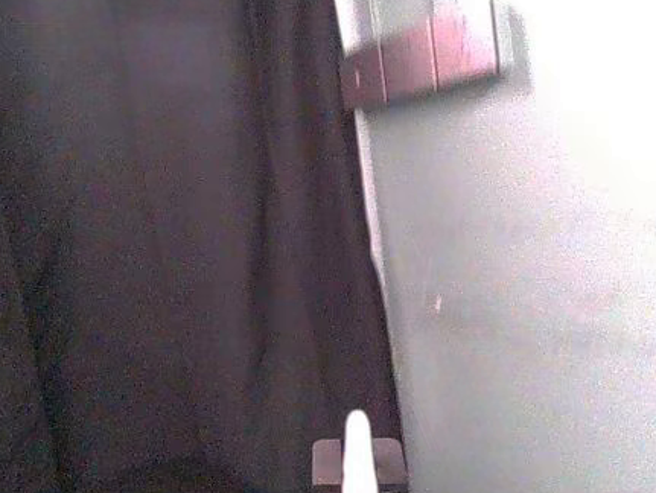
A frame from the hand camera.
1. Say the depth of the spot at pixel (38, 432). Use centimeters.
77.2 centimeters
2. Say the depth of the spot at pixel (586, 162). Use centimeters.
69.2 centimeters
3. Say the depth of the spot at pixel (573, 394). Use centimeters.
74.4 centimeters
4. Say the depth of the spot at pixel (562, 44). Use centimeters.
69.3 centimeters
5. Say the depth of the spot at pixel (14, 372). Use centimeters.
75.0 centimeters
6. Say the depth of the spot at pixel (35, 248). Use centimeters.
75.9 centimeters
